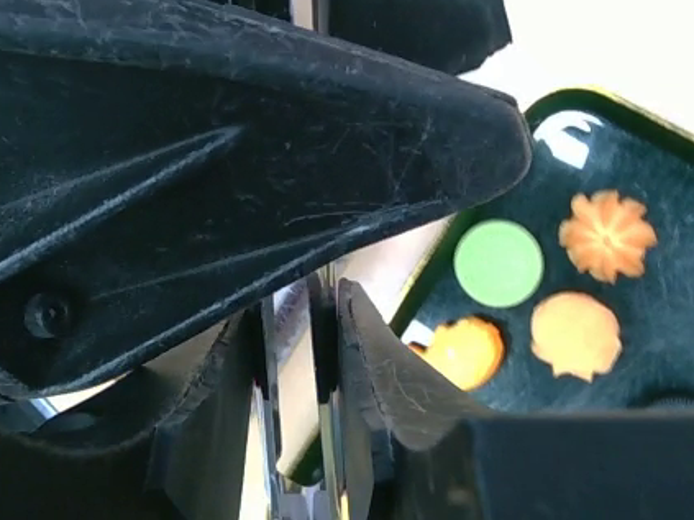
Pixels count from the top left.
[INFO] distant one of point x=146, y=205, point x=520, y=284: Point x=520, y=284.
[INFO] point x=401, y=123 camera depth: 3.1 inches.
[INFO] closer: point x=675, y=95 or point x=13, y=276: Point x=13, y=276.
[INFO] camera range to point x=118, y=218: 3.4 inches.
